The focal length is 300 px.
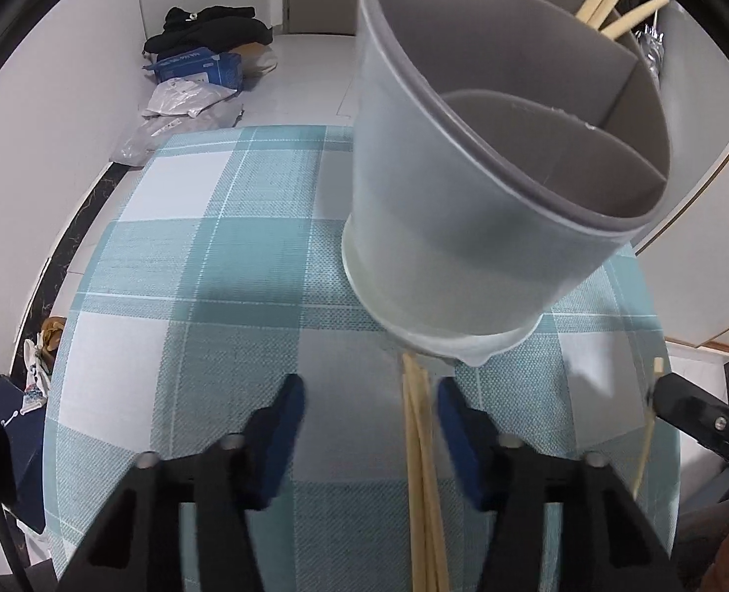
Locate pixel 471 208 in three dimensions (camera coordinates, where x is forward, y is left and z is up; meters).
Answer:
(0.062, -0.023, 0.019)

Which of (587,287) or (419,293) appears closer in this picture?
(419,293)

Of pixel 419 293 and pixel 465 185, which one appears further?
pixel 419 293

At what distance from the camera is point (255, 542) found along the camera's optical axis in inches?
3.58

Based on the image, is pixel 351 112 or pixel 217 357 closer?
pixel 217 357

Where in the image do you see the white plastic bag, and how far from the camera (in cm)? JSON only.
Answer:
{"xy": [186, 96], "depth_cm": 74.5}

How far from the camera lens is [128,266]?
5.76 inches

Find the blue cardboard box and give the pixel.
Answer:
(198, 71)

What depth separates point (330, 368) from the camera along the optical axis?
0.441 feet

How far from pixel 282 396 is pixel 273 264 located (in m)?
0.083

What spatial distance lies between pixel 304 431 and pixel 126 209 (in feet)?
0.655

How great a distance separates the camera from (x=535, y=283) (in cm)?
7.9

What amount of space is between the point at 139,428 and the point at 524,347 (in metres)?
0.204

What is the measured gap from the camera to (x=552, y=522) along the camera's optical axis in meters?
0.100

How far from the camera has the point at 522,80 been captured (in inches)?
3.08

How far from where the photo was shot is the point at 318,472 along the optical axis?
111 mm

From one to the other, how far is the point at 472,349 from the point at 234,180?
0.183m

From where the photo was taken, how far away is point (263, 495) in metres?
0.062

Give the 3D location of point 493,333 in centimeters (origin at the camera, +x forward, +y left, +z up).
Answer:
(11.5, -5.2, -1.5)
